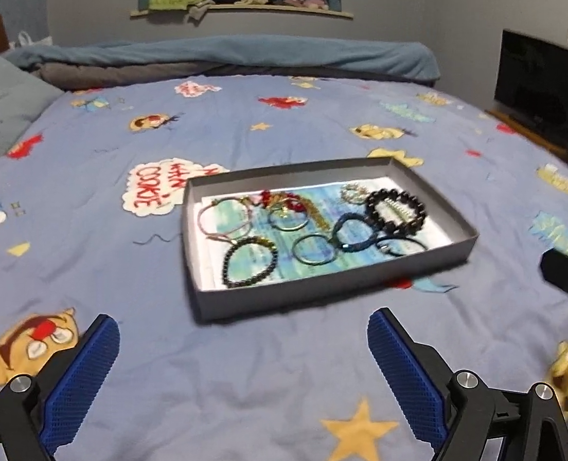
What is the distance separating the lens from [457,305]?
0.26m

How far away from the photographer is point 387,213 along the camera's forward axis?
38.5 centimetres

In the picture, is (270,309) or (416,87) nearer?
(270,309)

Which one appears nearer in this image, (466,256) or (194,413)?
(194,413)

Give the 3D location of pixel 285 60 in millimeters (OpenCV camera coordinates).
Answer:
(22, -644, 1086)

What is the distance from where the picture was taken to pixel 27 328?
202 mm

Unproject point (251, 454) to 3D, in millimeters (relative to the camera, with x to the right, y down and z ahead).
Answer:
(-15, 139, 160)

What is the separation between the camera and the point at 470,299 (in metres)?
0.27

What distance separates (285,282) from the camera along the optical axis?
0.24 meters

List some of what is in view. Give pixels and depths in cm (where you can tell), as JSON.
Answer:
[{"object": "dark blue bracelet", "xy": [352, 233]}, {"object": "dark screen", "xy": [550, 89]}, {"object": "large black bead bracelet", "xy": [395, 209]}, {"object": "small dark bead bracelet", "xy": [249, 261]}, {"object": "shallow grey tray", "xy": [326, 287], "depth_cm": 26.2}, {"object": "thin black band", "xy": [399, 245]}]

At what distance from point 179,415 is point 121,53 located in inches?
48.09

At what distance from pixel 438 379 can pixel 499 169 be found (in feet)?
2.06

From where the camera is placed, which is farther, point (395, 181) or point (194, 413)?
point (395, 181)

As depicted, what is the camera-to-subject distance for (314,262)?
308 millimetres

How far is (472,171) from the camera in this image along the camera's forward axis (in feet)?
1.65

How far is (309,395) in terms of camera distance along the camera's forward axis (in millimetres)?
198

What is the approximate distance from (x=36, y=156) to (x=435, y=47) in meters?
2.62

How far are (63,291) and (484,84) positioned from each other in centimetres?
221.9
